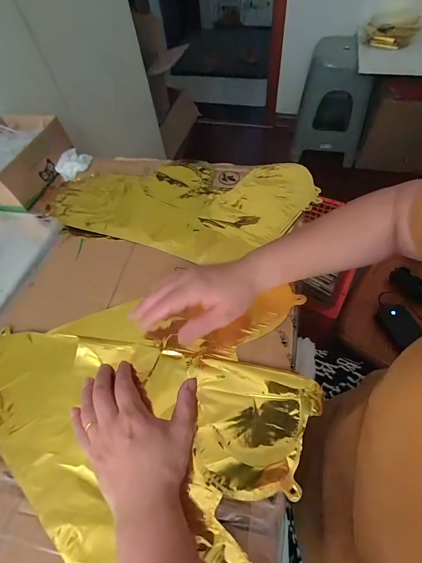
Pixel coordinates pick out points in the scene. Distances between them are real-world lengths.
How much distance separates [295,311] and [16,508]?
1.171 feet

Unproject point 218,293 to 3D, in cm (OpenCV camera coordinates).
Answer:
(0.9, 1.3, 30.2)

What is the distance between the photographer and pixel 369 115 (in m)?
1.512

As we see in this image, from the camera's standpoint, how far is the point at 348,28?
152.7 centimetres

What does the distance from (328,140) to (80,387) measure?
6.270 ft

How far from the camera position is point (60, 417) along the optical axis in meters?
0.317

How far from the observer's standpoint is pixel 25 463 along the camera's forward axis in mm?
295

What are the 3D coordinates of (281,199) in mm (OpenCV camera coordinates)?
(118, -136, 462)

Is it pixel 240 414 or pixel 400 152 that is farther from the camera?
pixel 400 152

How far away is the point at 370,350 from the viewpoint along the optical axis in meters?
0.646

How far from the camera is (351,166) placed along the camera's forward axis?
183.4cm

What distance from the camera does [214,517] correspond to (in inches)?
10.24

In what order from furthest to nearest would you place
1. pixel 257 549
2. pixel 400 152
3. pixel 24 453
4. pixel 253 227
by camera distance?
pixel 400 152 > pixel 253 227 > pixel 24 453 > pixel 257 549

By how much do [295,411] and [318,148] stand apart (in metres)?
1.890

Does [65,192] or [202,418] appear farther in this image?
[65,192]

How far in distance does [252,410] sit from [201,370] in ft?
0.231

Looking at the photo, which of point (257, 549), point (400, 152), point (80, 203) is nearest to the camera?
point (257, 549)

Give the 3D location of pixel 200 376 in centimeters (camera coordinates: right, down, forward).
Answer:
(-1.2, 10.9, 32.4)

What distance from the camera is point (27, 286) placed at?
0.421 metres

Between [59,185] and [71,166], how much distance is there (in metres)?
0.043

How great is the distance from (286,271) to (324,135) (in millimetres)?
1703

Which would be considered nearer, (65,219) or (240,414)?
(240,414)

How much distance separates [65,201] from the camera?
1.630ft
